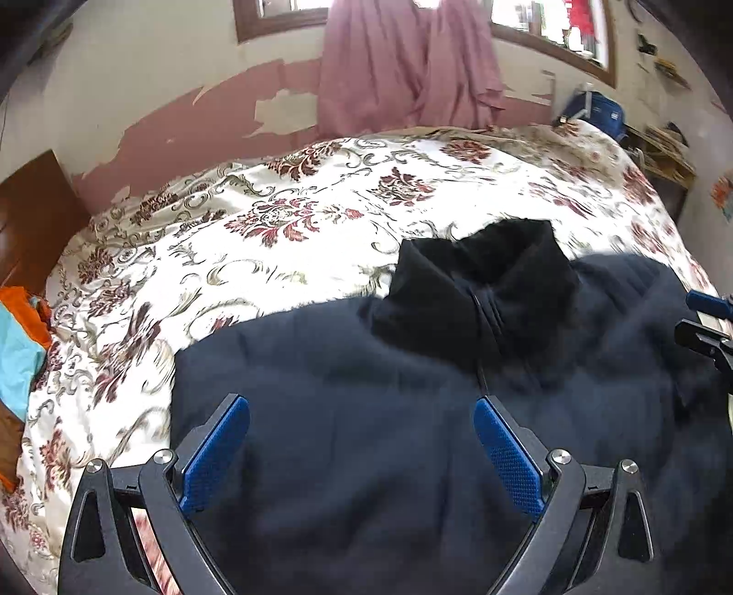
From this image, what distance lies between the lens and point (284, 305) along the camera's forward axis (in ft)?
0.87

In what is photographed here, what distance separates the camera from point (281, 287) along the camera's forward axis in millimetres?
282

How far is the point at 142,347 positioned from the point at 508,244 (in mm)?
403

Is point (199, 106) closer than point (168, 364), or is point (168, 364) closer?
point (168, 364)

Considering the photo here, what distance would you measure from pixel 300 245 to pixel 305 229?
3.1cm

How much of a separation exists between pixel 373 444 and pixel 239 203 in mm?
629

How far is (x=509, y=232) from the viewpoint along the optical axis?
24.8cm

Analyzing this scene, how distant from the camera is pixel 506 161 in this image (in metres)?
0.55

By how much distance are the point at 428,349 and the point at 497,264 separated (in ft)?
0.38

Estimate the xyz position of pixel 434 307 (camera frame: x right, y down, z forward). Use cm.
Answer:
(6.0, -0.9, 22.8)

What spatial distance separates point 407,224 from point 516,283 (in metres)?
0.24

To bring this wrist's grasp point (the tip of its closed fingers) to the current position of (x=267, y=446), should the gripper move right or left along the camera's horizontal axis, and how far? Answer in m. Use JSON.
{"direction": "left", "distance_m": 0.053}

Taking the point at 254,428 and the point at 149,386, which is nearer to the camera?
the point at 254,428

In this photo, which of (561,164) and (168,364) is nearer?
(168,364)

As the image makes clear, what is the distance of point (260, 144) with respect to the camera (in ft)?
2.66

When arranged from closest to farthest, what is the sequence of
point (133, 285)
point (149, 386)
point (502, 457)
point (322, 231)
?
point (502, 457) < point (149, 386) < point (322, 231) < point (133, 285)

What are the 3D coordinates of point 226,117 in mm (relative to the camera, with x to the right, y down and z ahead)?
(-465, -693, 706)

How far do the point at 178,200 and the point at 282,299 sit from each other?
59.8cm

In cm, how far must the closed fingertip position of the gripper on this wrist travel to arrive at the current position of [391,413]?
5.5

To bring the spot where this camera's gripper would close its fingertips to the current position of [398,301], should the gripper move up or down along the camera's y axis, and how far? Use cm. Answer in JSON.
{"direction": "up", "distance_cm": 5.0}

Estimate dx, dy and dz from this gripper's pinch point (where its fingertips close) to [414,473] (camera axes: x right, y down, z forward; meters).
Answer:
(0.028, 0.046, 0.001)

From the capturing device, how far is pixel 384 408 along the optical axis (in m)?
0.18

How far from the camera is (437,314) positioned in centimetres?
22.8

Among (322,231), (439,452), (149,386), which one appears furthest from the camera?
(322,231)

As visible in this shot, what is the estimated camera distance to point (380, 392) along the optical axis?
0.18 meters

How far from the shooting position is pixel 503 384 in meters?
0.22

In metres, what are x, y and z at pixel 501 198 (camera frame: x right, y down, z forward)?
(0.211, -0.183, 0.363)
